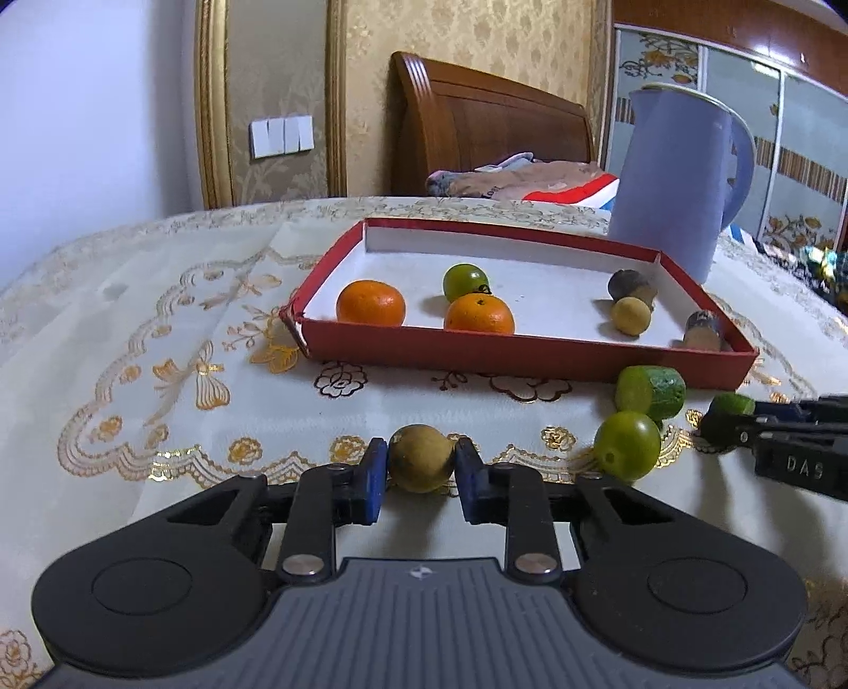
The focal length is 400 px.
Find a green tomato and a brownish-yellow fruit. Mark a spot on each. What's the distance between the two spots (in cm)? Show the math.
Green tomato: pixel (464, 278), depth ≈ 28.4 cm
Brownish-yellow fruit: pixel (419, 450), depth ≈ 14.1 cm
Difference in the image plane ≈ 9.5 cm
Depth difference = 28.4 - 14.1 = 14.3 cm
Distance = sqrt(difference in the image plane^2 + depth difference^2) = sqrt(9.5^2 + 14.3^2) = 17.2 cm
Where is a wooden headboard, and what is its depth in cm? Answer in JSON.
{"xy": [466, 118], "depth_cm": 122.6}
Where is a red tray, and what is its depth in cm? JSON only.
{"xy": [551, 278], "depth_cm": 35.4}
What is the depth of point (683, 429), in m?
0.200
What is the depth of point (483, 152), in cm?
133.5
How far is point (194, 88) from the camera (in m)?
0.593
